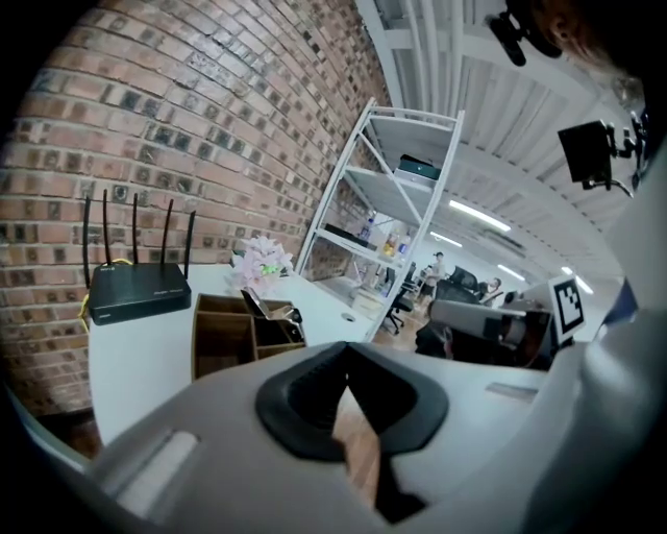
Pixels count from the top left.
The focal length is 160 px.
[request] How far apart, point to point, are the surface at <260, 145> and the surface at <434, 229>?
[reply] 4.94m.
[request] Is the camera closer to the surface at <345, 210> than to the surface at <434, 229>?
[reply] Yes.
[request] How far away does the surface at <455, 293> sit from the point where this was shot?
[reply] 1.26m.
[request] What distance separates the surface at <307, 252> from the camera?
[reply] 0.97m.
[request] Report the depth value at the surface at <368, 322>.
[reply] 0.65m.
